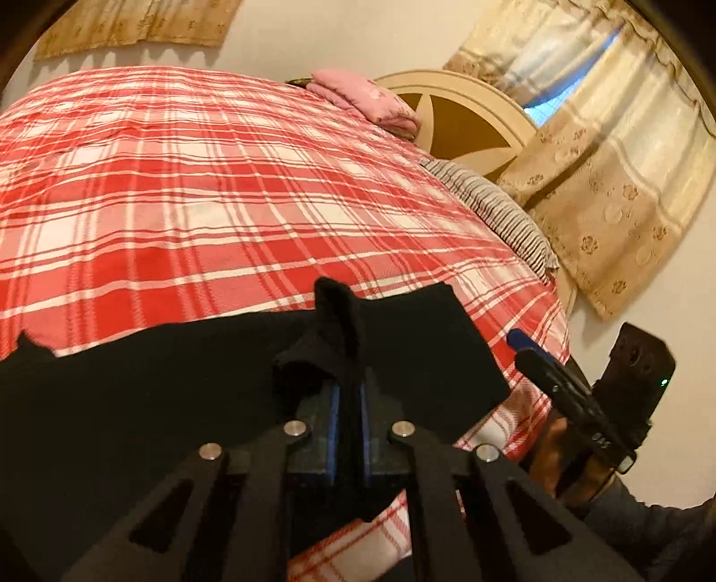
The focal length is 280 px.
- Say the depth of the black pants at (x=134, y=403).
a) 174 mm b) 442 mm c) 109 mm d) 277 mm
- c)
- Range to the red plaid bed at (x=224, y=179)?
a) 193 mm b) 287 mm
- b)
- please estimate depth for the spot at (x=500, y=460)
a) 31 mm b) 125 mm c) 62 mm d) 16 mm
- c)
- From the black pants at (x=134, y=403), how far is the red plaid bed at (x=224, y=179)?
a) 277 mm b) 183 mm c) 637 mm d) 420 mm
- a)
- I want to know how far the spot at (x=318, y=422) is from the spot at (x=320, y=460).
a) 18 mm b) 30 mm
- a)
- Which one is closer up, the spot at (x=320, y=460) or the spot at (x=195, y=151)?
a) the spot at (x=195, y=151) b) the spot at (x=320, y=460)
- b)
